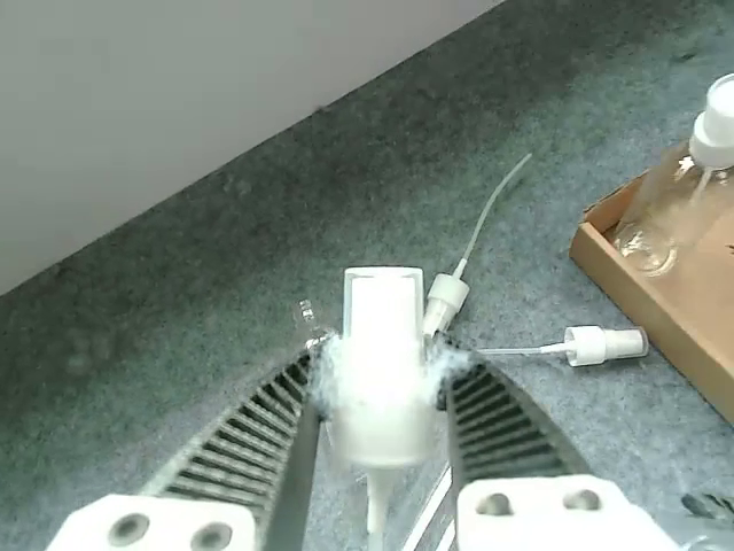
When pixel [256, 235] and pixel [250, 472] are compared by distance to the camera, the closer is pixel [250, 472].
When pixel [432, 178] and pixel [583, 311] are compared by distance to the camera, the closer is pixel [583, 311].
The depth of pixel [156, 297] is 38.1 centimetres.
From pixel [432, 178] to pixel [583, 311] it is 14.3 centimetres.
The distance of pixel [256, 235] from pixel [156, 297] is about 8.5 centimetres.
